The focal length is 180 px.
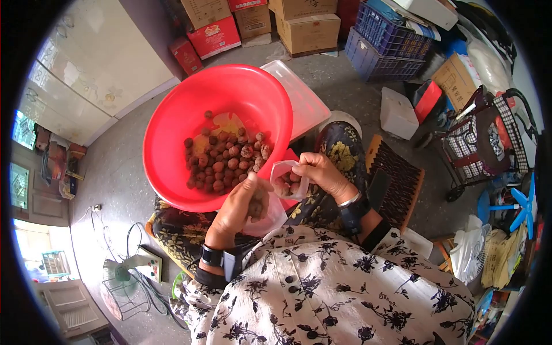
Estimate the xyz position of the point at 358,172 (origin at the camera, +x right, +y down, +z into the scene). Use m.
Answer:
(0.198, -0.007, 0.417)

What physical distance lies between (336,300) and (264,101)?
571 mm

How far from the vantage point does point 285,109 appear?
17.42 inches

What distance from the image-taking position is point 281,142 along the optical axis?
0.418 m

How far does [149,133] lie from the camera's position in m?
0.471

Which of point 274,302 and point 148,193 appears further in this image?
point 148,193

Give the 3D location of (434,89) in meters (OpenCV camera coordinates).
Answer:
(1.048, -0.588, 0.745)

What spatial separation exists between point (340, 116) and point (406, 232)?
61.1 centimetres

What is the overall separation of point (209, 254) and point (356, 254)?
262 millimetres

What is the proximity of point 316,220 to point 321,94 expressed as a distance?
838 millimetres

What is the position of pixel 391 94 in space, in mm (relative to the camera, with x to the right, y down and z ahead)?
(710, -521, 883)

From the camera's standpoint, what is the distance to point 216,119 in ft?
2.062

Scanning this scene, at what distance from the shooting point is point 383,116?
880 millimetres

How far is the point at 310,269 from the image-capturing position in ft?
0.803

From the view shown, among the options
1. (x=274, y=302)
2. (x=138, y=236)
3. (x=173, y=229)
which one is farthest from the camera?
(x=138, y=236)

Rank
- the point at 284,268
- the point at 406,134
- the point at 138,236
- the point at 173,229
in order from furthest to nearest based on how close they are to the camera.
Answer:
the point at 138,236 > the point at 406,134 > the point at 173,229 > the point at 284,268

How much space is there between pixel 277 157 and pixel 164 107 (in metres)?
0.458

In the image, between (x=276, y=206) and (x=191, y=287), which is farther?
(x=276, y=206)

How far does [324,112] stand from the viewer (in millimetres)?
631

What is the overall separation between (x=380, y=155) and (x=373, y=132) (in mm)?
359

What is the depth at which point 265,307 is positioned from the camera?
0.193 metres

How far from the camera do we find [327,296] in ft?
0.634

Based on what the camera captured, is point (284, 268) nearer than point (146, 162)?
Yes
